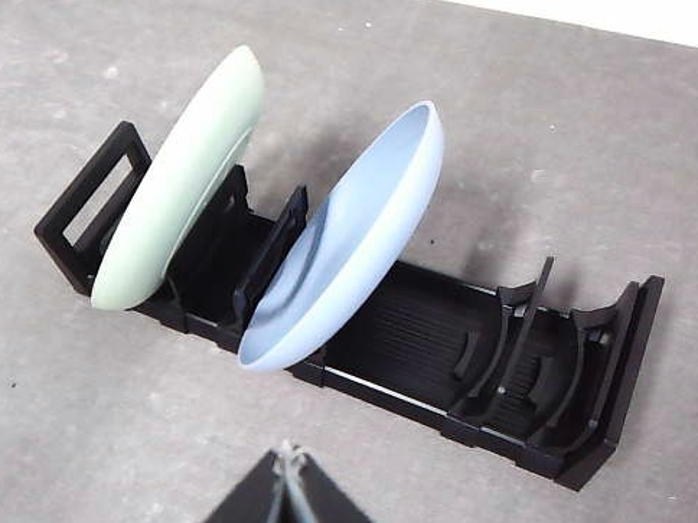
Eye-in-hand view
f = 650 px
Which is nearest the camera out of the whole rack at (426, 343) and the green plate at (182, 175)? The green plate is nearer.
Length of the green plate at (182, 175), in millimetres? close to 171 mm
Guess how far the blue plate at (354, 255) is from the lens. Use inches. 12.2 in from the camera.
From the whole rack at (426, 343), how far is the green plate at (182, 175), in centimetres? Just about 21.7 cm.
